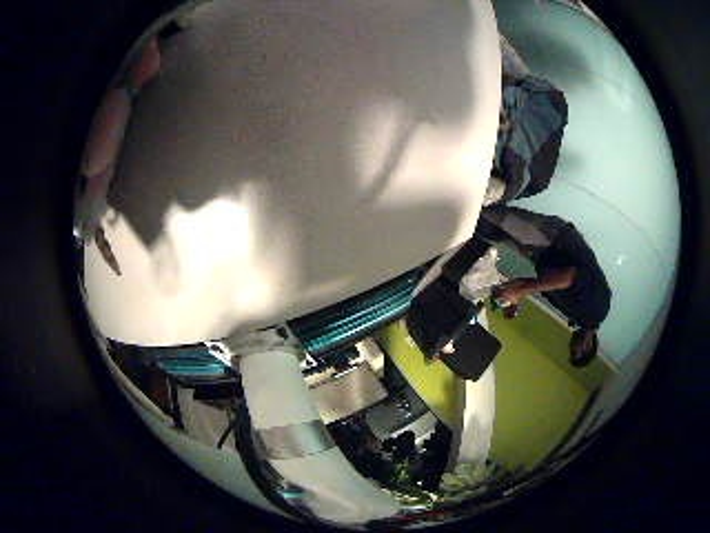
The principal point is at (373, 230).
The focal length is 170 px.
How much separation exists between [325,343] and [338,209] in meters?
0.27

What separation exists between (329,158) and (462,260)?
0.99m

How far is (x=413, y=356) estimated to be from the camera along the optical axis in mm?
1489

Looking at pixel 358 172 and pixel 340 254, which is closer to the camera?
pixel 358 172

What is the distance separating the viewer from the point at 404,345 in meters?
1.59

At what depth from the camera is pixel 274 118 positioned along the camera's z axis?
71mm

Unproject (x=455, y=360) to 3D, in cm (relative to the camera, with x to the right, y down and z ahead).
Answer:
(45.8, 76.5, 72.0)

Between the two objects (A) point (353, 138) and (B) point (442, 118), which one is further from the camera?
(B) point (442, 118)

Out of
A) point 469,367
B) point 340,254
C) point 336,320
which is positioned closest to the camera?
point 340,254

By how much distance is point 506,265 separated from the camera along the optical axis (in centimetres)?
176.2

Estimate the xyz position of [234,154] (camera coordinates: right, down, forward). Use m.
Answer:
(-0.077, -0.039, 0.068)

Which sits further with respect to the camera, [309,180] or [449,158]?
[449,158]

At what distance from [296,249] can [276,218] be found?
0.03 meters

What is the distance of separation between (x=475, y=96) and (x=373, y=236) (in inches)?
7.61

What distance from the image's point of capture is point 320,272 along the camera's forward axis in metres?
0.13

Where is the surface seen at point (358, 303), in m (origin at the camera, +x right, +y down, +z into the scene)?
(-0.028, 0.125, 0.257)

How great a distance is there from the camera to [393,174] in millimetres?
130

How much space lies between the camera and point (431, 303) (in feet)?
2.74

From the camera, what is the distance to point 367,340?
3.146 ft

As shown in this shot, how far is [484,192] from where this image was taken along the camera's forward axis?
233 millimetres

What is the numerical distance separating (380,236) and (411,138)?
89 millimetres

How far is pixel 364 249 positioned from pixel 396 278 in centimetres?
15.2

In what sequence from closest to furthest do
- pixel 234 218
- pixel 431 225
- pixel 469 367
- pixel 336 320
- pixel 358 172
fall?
pixel 234 218 → pixel 358 172 → pixel 431 225 → pixel 336 320 → pixel 469 367
